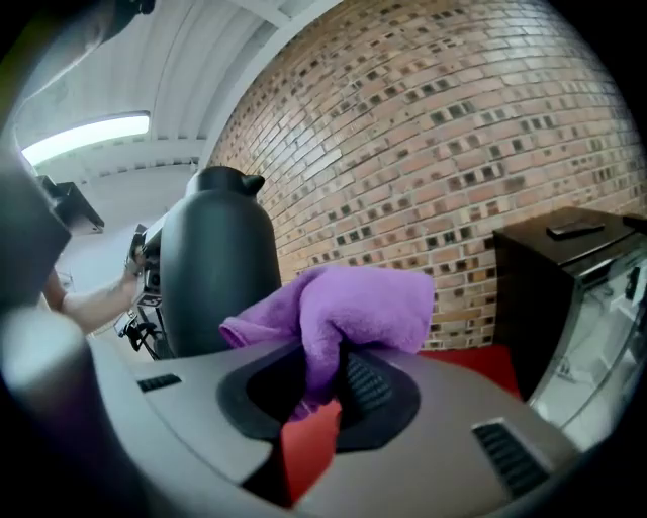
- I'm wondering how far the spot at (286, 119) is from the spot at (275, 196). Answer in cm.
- 45.4 centimetres
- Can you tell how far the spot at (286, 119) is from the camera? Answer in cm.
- 66.1 centimetres
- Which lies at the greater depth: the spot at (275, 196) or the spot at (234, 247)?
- the spot at (275, 196)
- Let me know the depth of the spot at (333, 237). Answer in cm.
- 75.7 centimetres
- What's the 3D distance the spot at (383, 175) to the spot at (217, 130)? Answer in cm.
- 162.4 centimetres
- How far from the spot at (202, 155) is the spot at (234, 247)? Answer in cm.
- 218.3 centimetres
